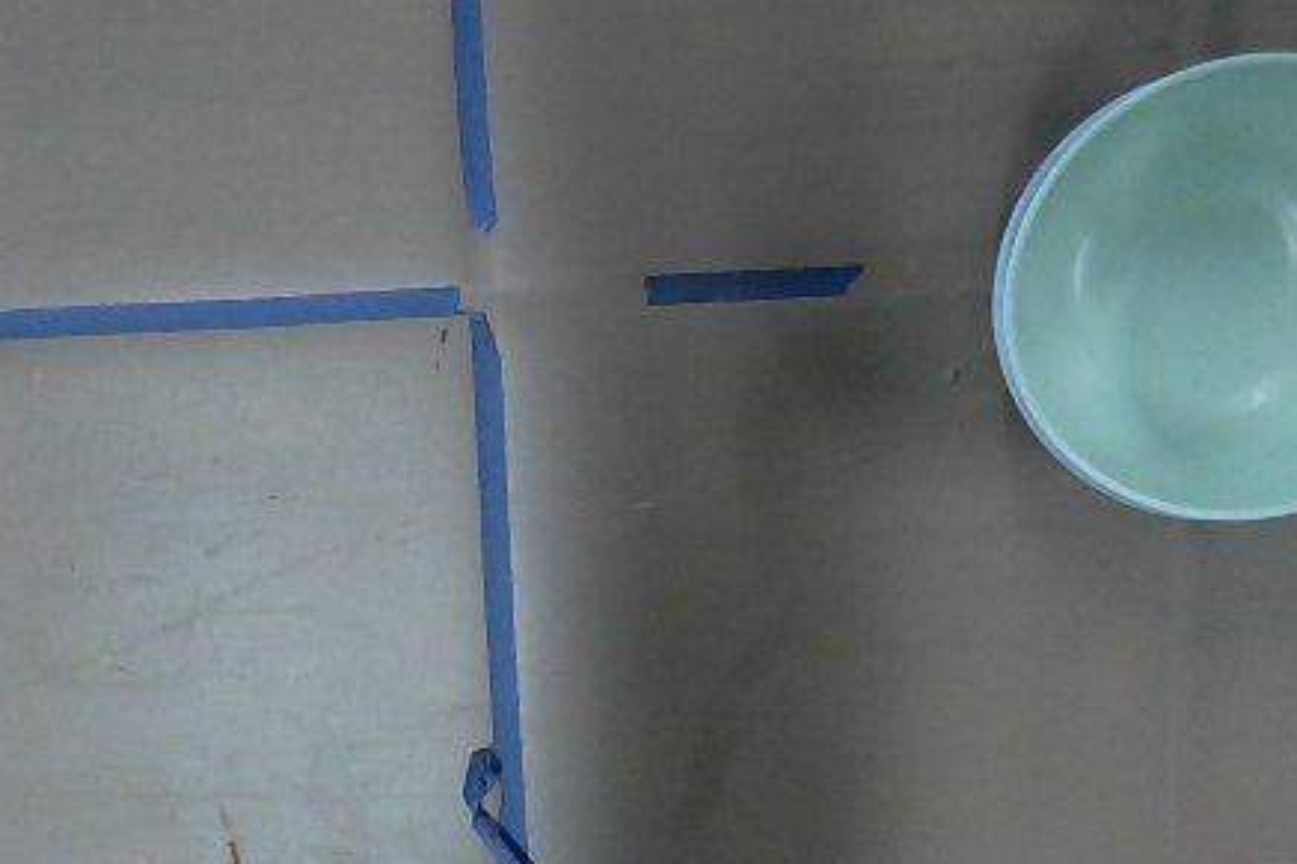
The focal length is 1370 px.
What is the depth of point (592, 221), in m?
0.468
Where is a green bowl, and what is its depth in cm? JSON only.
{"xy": [1221, 244], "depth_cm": 45.9}
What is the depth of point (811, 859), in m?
0.498
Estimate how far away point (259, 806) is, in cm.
49.7
